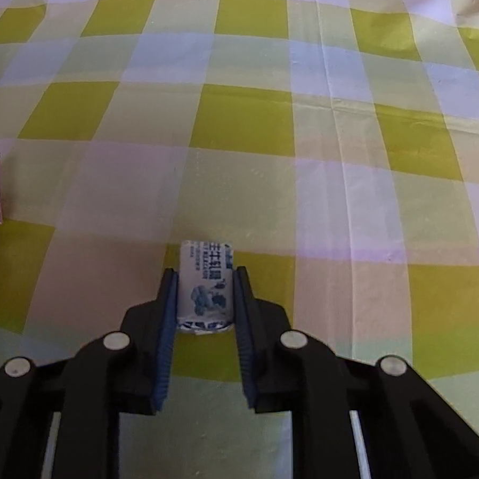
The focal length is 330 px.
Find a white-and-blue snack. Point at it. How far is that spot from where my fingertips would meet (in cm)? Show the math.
Where the fingertips would meet: pixel (209, 289), depth ≈ 12.9 cm
White-and-blue snack: pixel (206, 300), depth ≈ 10.9 cm
Ahead = object depth - fingertip depth = 10.9 - 12.9 = -2.0 cm
Right of the fingertips ≈ -0.1 cm
Down from the fingertips ≈ -0.1 cm
Distance = √(ahead² + right² + down²) = √((-2.0)² + (-0.1)² + (-0.1)²) = 2.0 cm
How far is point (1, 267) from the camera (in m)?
0.138
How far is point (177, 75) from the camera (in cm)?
20.8
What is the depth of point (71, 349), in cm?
11.9
